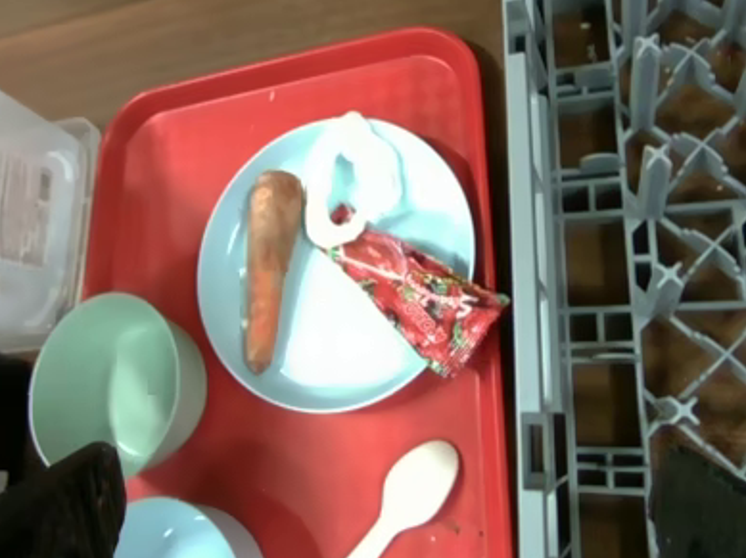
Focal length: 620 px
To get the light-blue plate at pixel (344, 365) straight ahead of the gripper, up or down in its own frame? down
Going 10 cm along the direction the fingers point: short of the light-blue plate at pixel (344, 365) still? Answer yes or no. Yes
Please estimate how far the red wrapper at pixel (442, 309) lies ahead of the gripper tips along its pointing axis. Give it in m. 0.223
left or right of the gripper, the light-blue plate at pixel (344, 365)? left
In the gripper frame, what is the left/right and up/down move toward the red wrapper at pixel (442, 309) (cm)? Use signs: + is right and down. (+2.8, +10.0)
